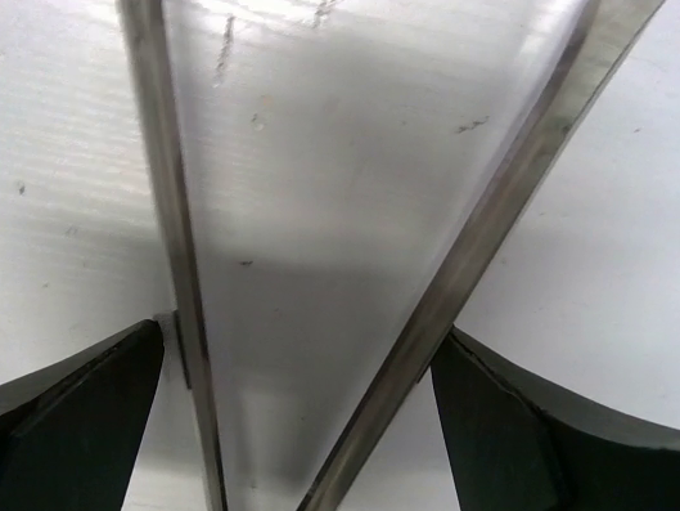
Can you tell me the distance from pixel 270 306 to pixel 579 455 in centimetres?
9.7

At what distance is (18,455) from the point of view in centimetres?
7.6

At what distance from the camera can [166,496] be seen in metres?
0.17

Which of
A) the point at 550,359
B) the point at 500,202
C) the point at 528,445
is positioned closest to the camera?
the point at 528,445

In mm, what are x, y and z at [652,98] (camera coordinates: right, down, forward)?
(81, -40, 135)

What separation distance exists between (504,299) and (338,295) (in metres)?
0.05

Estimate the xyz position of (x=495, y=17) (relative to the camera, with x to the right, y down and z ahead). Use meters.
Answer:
(0.037, -0.057, 0.125)

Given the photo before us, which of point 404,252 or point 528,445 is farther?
point 404,252

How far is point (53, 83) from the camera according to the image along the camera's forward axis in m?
0.12

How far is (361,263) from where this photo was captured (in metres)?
0.14

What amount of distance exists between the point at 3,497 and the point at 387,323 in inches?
4.17

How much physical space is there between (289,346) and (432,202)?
0.06 metres

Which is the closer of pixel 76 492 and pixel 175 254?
pixel 76 492

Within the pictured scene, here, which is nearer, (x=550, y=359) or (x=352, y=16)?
(x=352, y=16)

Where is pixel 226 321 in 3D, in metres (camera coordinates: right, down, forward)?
(-0.034, 0.020, 0.149)

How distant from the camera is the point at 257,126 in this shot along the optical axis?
12.9cm

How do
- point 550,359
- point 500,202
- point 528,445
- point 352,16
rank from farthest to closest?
point 550,359 → point 500,202 → point 352,16 → point 528,445

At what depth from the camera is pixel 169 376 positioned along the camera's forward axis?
154 millimetres

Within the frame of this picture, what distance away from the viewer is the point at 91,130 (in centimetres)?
12.6

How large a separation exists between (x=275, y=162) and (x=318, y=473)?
10.9 cm

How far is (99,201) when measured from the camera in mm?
133

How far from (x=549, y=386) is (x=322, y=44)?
0.09 m

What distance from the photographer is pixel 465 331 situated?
156 millimetres
